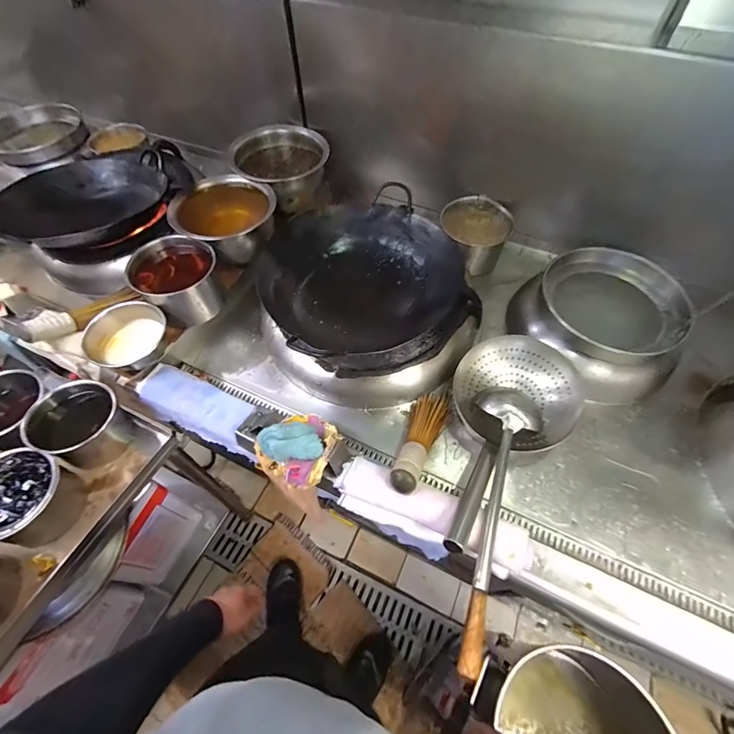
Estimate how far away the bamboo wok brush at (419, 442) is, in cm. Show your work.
Edge pixels: (438, 390), (399, 492)
Physical size parallel to the image plane ≈ 21.7 cm
Size in the image = √((438 − 399)² + (492 − 390)²) = 109 px
Focal length ≈ 360 px
Depth = focal length × physical size ÷ size in the image = 360 × 21.7 ÷ 109 = 71.7 cm
